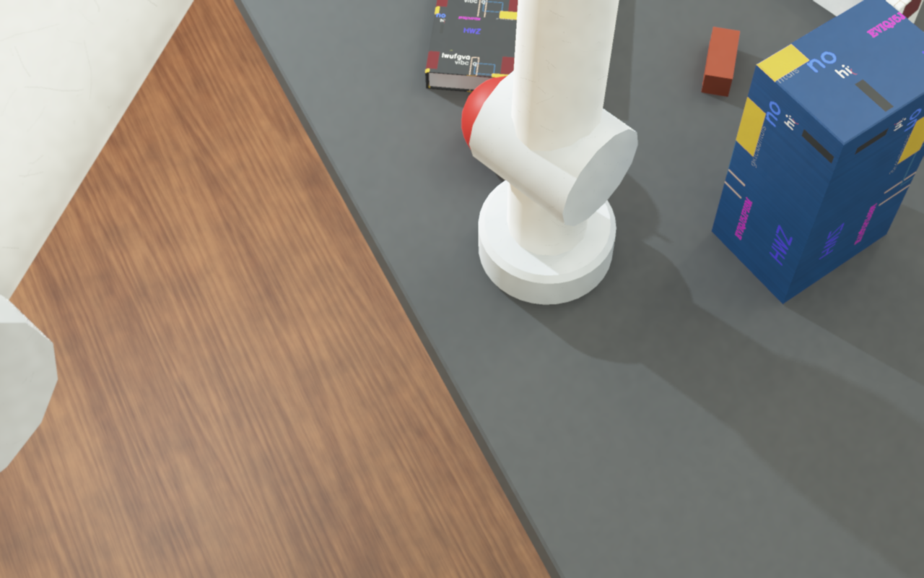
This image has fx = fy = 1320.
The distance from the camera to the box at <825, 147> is 763 mm.
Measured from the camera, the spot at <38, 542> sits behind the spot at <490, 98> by 833 mm.
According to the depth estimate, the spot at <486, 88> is 927 mm from the camera.
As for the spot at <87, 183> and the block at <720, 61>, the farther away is the spot at <87, 183>.
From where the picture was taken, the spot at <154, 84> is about 2016 mm away.
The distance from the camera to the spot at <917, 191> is 946 mm.
